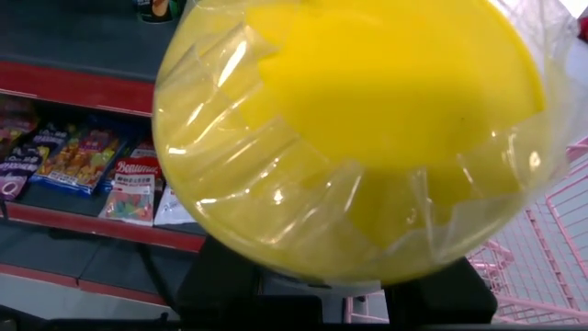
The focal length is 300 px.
Which has the larger distance to the camera, the point at (41, 59) or the point at (115, 150)? The point at (115, 150) is farther.
How long would a straight line from the point at (115, 150) to the point at (41, 59) be? ~43.9 centimeters
I'd like the distance from the camera to the point at (50, 216). Depth: 71.4 centimeters.
So how far away from us is the point at (122, 53) in this picture? It's about 39.4 centimeters away.
From the camera, how far is the point at (105, 187)? It's about 74.0 centimeters away.
Depth reading at the point at (115, 313)? Maybe 99.0 centimeters.
Please tell me the depth of the point at (20, 119) as seen from the camera. The depth is 82.5 centimeters.
